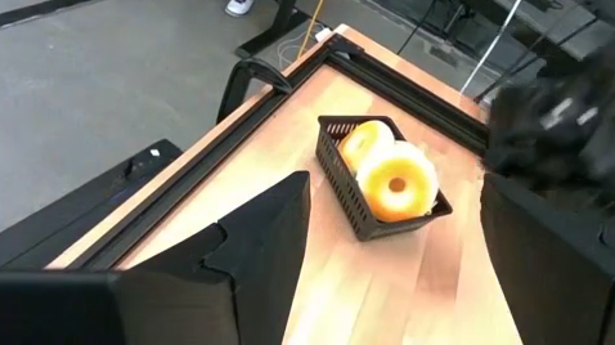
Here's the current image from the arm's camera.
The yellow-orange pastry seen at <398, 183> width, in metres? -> 0.078
